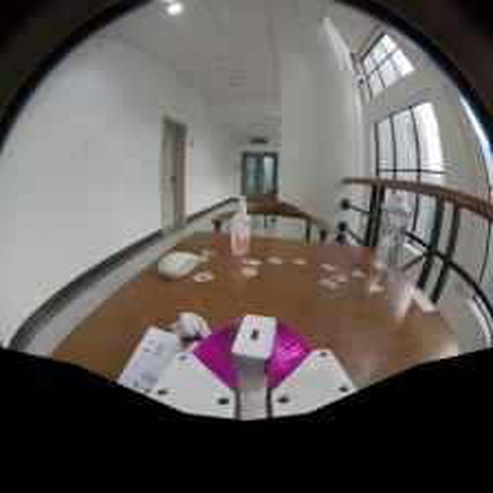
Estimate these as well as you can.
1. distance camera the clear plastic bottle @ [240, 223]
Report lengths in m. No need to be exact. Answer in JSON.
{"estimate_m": 0.46}
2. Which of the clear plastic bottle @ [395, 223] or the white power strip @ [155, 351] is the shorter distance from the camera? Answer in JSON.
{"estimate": "white power strip"}
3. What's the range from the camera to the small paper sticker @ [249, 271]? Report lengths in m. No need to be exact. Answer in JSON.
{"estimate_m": 0.41}
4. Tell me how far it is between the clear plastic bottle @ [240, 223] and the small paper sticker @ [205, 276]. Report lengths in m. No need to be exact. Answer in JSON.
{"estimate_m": 0.15}
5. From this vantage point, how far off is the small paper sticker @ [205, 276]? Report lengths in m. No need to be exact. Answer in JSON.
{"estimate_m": 0.39}
